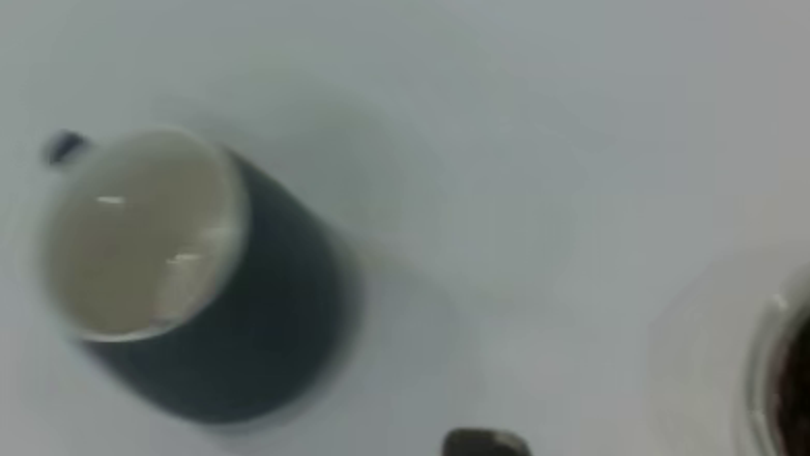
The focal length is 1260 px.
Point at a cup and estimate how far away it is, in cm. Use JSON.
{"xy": [191, 274], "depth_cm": 39.3}
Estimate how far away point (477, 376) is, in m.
0.433
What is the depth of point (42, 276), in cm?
41.7
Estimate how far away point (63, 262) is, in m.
0.417
